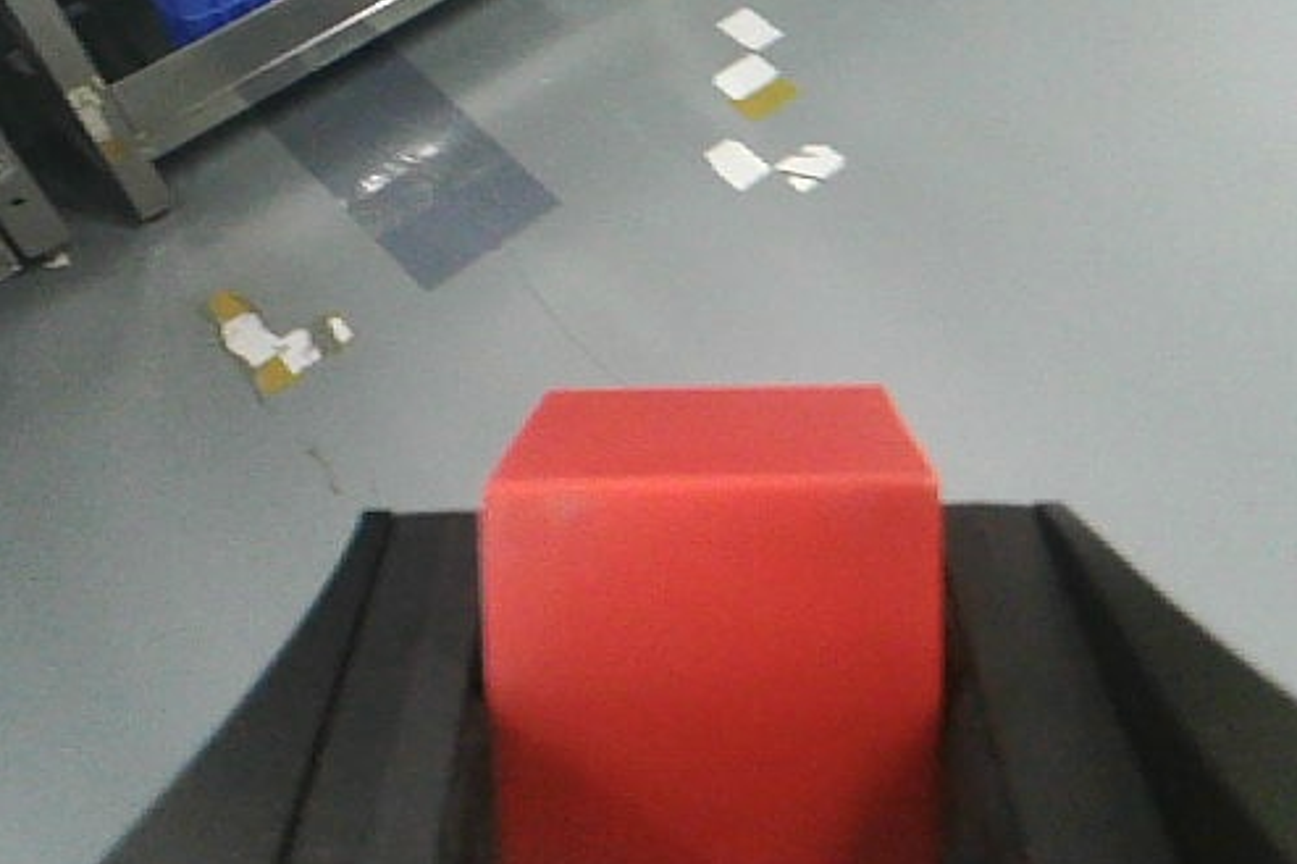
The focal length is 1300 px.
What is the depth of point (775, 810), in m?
0.10
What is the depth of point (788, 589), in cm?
9.8
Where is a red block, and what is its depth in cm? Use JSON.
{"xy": [715, 563], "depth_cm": 9.8}
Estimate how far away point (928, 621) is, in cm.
10.0
